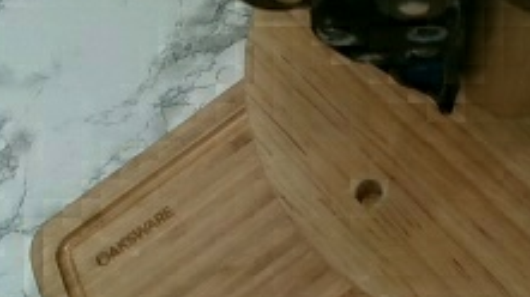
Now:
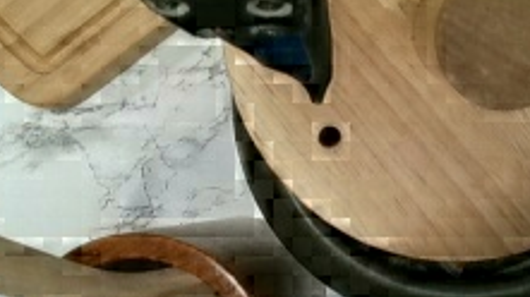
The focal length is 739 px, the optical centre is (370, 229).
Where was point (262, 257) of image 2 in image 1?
out of view
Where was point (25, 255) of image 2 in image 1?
out of view
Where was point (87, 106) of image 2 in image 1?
out of view
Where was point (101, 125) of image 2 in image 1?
out of view
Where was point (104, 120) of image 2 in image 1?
out of view
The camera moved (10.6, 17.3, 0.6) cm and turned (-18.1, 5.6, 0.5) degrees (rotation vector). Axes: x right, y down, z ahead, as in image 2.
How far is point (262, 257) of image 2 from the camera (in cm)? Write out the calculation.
In image 1: out of view, so can't triangulate
Depth: about 39.2 cm
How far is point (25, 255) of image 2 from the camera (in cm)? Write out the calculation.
In image 1: out of view, so can't triangulate
Depth: about 21.5 cm
